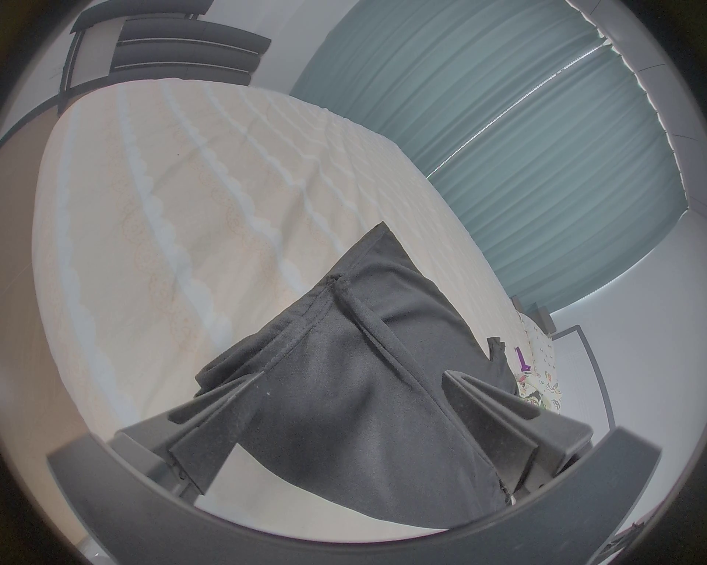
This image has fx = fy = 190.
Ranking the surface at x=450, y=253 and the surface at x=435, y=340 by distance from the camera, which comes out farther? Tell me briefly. I think the surface at x=450, y=253.
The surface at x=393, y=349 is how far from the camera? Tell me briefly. Maybe 17.6 cm.
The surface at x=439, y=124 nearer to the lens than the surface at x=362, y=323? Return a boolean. false
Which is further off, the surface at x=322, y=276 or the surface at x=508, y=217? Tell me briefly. The surface at x=508, y=217, it's more distant.
